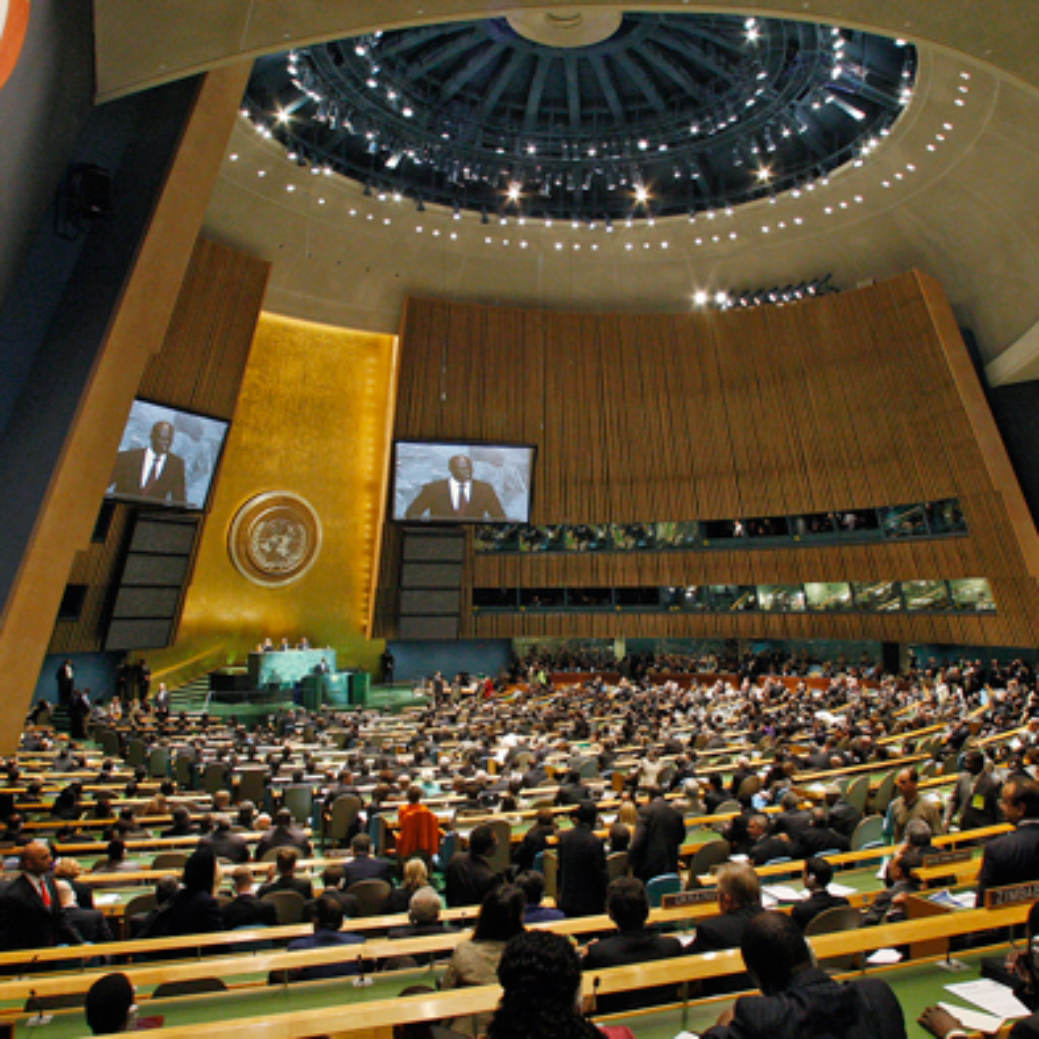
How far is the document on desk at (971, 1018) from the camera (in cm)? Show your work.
Edges: (937, 1004), (1002, 1024)
Actual size ≈ 23.7 cm
Apparent size = √((1002 - 937)² + (1024 - 1004)²) = 68 px
Focal length ≈ 860 px
Depth = focal length · actual size / apparent size = 860 · 23.7 / 68 = 299.7 cm
